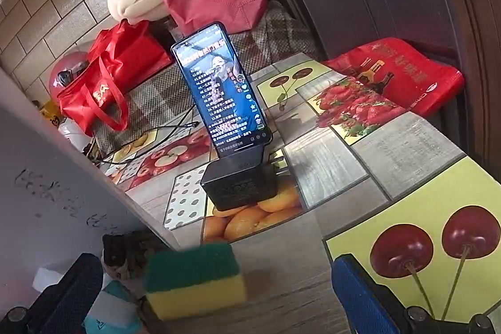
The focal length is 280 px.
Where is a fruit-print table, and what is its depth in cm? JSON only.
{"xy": [376, 186], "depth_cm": 18.2}
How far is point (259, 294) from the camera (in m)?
0.17
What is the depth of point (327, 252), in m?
0.17
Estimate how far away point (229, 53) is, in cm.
29.9
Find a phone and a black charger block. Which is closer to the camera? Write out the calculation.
Phone: pixel (220, 88), depth ≈ 31.7 cm
Black charger block: pixel (240, 186), depth ≈ 25.2 cm
Depths: 25.2 < 31.7
Closer to the camera: black charger block
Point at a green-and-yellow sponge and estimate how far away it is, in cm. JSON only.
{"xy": [196, 286], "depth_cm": 15.0}
